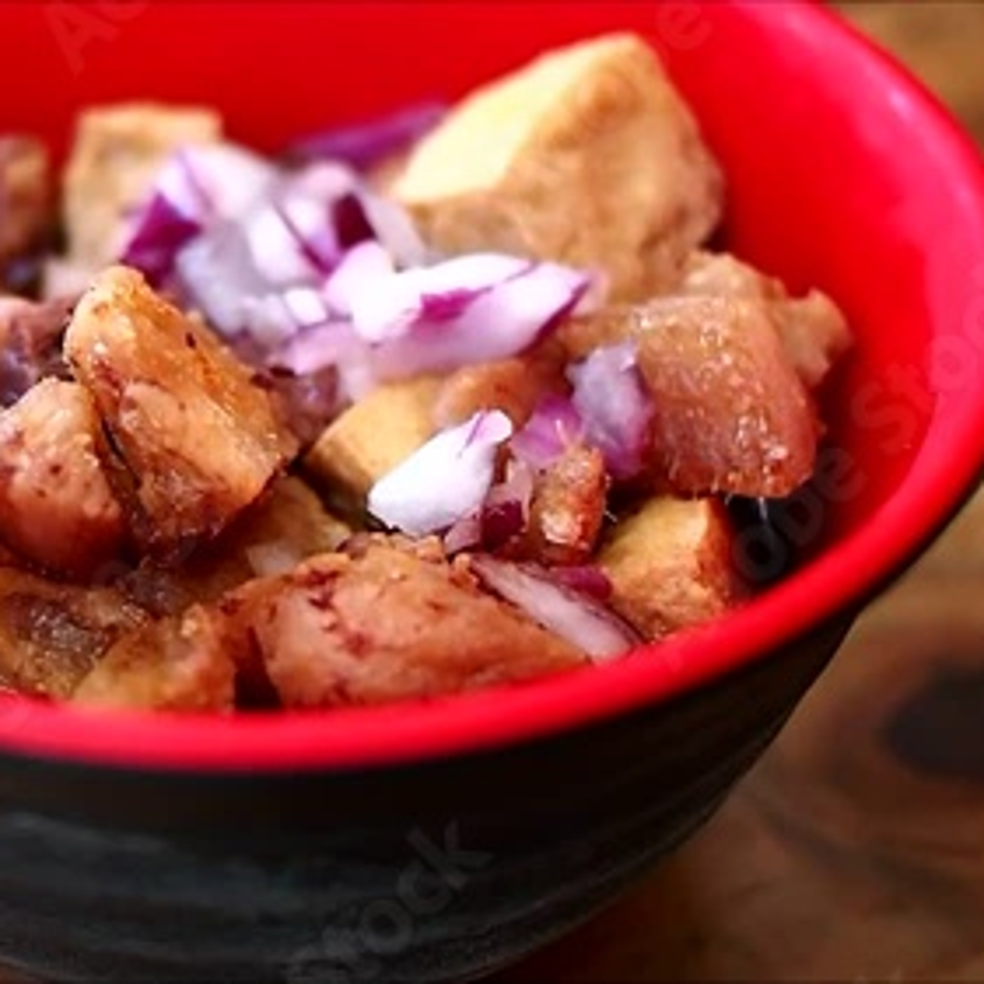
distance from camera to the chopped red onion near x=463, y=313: 11.1 inches
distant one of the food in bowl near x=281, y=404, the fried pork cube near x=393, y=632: the food in bowl
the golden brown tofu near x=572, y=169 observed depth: 11.7 inches
